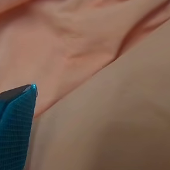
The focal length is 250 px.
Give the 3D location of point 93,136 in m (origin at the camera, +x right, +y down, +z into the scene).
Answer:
(0.003, 0.019, 0.097)

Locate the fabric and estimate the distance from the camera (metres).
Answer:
(115,43), 0.119 metres

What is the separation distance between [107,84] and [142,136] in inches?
1.00

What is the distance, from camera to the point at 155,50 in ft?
0.366

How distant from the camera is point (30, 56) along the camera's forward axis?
12.3 cm

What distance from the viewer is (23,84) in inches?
4.66

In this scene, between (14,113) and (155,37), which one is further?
(155,37)

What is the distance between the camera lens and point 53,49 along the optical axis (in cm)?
12.3

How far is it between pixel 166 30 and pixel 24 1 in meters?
0.073

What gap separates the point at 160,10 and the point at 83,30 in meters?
0.042

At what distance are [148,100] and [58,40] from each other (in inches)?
2.11

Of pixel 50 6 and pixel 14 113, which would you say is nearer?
pixel 14 113

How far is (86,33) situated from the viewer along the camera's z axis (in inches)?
4.78

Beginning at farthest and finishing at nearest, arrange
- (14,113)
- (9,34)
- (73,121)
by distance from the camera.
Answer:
(9,34), (73,121), (14,113)

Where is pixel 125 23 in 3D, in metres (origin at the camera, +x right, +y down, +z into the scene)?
(0.020, -0.031, 0.121)

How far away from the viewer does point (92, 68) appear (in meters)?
0.118

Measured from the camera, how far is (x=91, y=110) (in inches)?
3.99

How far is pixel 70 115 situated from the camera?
103 millimetres
